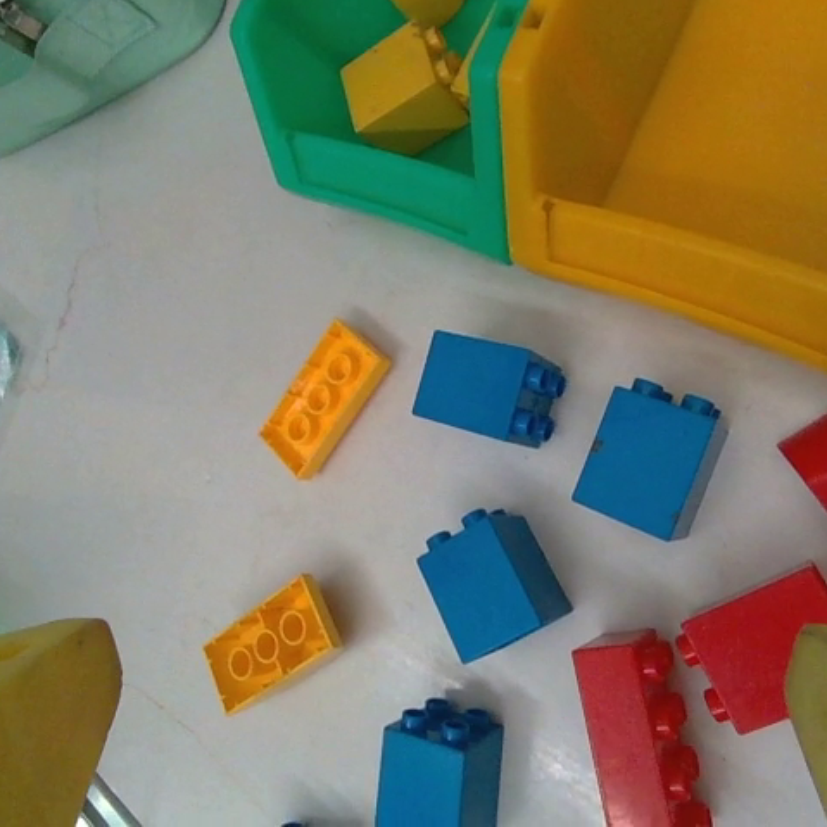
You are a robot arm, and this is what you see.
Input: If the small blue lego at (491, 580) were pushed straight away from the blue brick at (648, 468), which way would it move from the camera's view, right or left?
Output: left
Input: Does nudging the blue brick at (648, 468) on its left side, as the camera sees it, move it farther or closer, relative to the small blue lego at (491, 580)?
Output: farther
